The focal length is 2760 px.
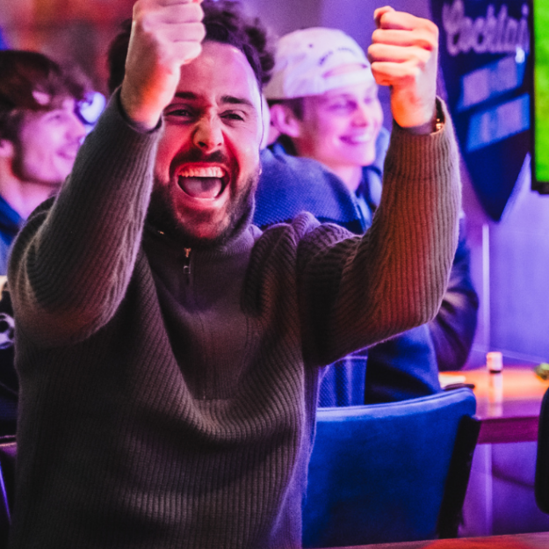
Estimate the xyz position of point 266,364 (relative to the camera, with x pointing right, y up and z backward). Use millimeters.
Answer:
(-10, -109, -3371)

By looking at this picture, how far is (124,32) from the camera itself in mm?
3604

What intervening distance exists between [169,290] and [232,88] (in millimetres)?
279

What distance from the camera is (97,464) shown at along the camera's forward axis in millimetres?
3230

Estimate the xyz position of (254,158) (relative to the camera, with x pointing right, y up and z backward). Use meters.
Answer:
(-0.03, 0.15, -3.53)

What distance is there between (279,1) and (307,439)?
6832 millimetres

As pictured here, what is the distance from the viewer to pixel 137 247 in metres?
3.10

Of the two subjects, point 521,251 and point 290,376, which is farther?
point 521,251

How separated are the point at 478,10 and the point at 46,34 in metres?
2.33

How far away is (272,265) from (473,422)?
34.6 inches

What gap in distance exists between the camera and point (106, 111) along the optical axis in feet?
9.84

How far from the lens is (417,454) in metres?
4.17

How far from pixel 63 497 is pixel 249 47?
74cm

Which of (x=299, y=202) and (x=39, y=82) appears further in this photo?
(x=39, y=82)

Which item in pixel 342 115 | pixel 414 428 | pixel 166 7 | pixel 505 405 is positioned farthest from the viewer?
pixel 342 115

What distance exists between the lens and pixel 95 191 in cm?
299

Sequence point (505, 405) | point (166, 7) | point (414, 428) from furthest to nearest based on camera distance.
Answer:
1. point (505, 405)
2. point (414, 428)
3. point (166, 7)

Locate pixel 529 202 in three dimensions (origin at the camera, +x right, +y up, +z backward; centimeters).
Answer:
(74, 21, -809)

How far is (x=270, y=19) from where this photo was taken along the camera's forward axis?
33.5 ft

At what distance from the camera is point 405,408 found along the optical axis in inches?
161

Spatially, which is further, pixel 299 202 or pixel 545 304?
pixel 545 304

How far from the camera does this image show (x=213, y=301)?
3441 millimetres

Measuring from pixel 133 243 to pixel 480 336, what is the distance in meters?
5.71
